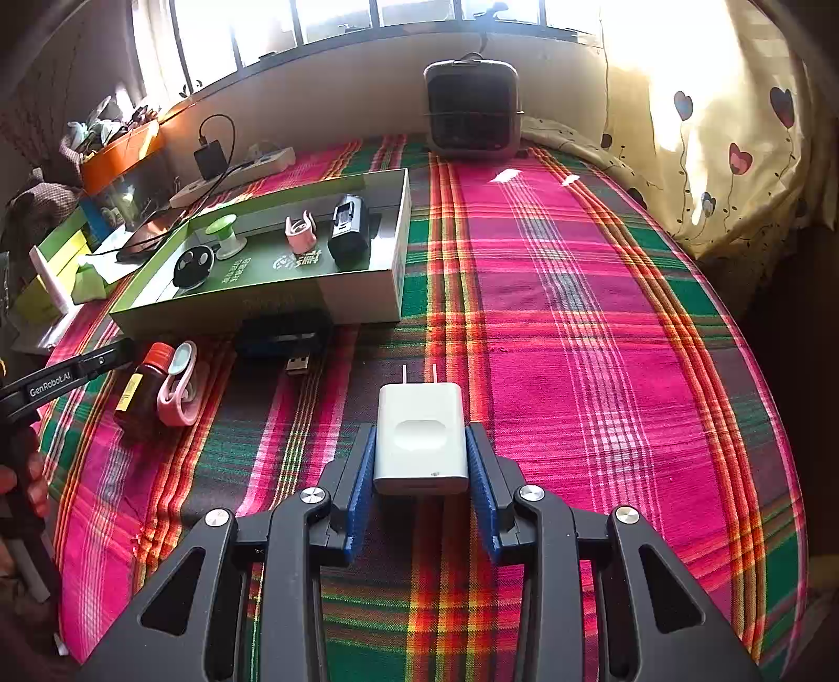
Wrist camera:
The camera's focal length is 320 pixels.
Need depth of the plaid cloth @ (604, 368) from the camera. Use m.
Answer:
0.142 meters, roughly.
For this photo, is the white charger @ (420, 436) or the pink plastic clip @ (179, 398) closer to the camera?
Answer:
That would be the white charger.
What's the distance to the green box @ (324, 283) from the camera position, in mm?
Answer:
That's 155 millimeters.
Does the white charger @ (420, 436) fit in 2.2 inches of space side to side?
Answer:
Yes
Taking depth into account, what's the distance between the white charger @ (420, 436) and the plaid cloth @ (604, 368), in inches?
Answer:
About 3.9 inches.
